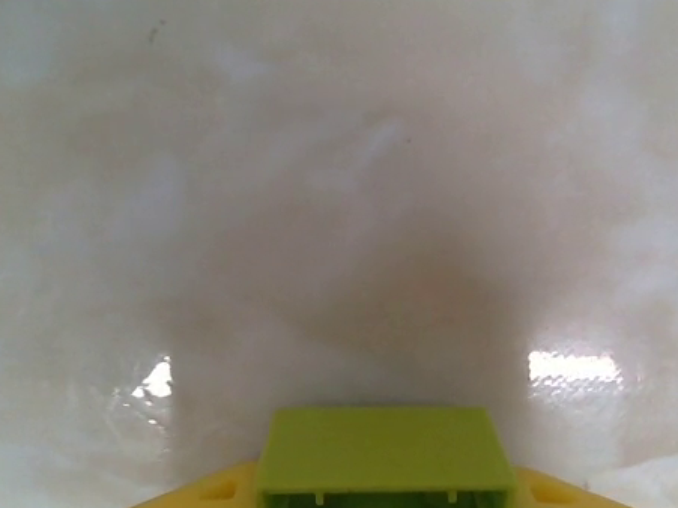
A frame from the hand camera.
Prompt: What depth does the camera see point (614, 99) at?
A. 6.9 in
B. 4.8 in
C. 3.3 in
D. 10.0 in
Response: C

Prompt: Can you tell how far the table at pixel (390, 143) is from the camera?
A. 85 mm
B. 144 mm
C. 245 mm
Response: A

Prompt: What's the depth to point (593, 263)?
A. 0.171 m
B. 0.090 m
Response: B

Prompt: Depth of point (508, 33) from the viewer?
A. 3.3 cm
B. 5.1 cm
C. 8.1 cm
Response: C

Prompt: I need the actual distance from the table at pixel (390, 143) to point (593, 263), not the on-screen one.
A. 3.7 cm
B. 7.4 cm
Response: A

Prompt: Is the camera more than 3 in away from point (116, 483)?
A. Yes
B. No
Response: A

